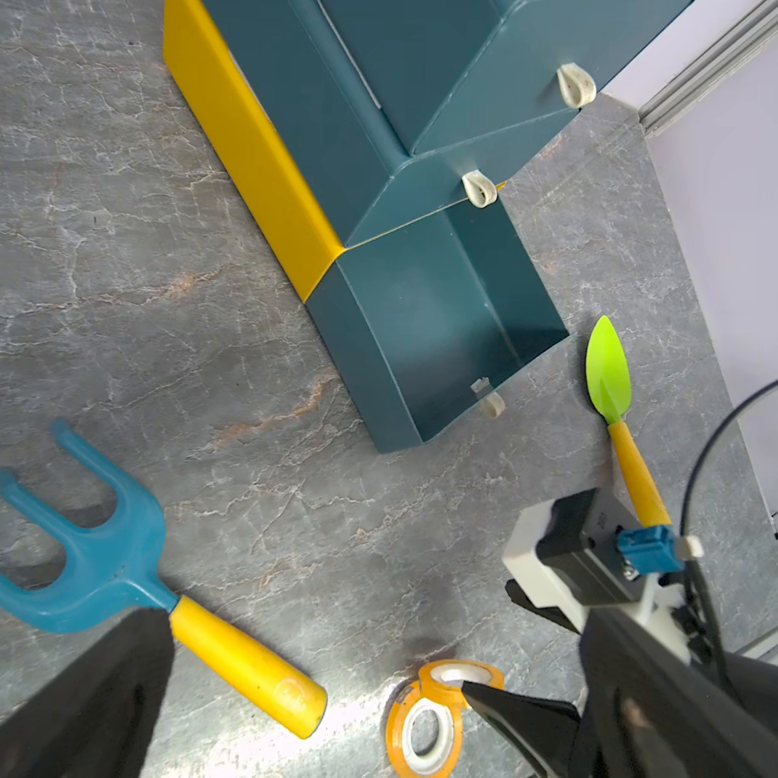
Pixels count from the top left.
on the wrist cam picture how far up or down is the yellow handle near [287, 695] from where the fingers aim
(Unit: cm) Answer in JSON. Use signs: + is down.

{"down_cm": 16.1}

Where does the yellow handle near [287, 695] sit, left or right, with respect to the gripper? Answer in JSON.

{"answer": "left"}

